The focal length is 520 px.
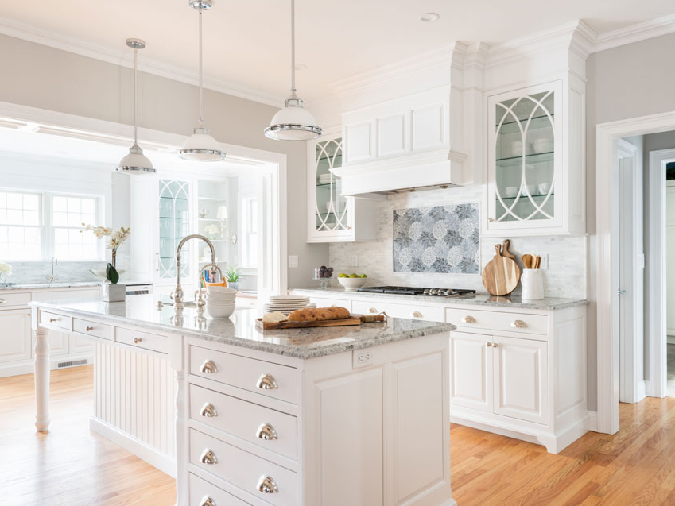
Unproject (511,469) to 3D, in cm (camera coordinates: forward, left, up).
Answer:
(302, -101, -125)

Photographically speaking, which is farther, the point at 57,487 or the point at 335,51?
the point at 335,51

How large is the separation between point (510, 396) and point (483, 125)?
1.98 m

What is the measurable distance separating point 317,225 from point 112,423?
2.58 meters

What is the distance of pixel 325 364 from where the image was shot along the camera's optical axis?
187cm

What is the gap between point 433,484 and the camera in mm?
2365

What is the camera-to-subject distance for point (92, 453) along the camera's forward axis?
126 inches

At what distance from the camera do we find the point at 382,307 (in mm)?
4116

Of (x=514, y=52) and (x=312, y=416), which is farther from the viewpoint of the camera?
(x=514, y=52)

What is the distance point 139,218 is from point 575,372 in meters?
5.61

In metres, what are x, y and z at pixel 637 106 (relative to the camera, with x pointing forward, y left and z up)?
(3.46, -1.97, 0.96)

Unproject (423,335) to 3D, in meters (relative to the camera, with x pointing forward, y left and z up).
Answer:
(2.27, -0.37, -0.36)

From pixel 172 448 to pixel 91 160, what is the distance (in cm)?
490

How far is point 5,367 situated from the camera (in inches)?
208

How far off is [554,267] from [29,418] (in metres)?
4.13

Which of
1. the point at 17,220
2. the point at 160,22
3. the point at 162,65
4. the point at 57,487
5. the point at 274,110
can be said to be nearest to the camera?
the point at 57,487

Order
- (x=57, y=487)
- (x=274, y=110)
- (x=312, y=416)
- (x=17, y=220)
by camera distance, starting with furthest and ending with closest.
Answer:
(x=17, y=220) → (x=274, y=110) → (x=57, y=487) → (x=312, y=416)

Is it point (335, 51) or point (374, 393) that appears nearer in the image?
point (374, 393)

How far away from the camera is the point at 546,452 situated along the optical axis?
129 inches

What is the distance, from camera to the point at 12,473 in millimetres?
2911

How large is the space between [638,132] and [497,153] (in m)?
0.89

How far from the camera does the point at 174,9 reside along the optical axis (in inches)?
124

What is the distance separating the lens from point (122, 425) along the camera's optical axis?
328 cm
